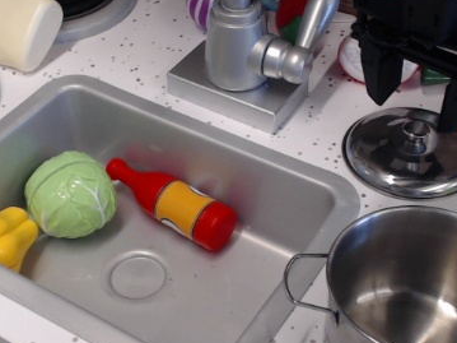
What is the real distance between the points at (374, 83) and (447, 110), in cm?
5.2
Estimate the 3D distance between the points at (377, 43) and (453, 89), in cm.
5.4
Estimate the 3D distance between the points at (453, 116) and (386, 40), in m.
0.062
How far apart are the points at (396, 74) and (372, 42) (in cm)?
4.8
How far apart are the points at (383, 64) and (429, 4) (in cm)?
6.4
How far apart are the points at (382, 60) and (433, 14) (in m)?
0.056
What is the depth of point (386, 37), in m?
0.475
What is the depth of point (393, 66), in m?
0.502
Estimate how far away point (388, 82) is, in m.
0.507
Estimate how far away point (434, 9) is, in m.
0.429
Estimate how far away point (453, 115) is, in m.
0.468
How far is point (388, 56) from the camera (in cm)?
48.7
